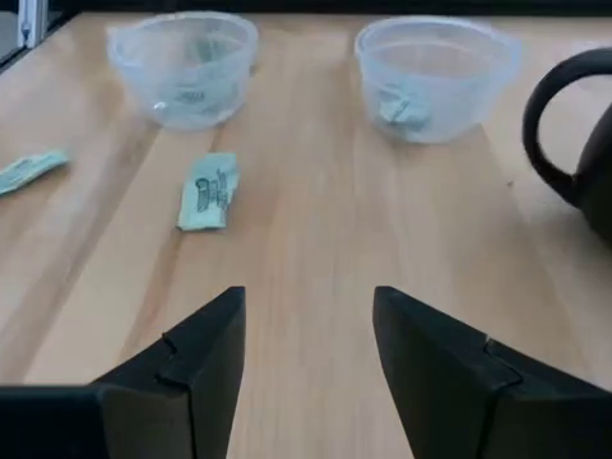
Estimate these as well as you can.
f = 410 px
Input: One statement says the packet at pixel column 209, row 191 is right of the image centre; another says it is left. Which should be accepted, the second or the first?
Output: The second.
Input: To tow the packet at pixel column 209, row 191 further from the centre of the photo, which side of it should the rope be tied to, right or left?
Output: Left.
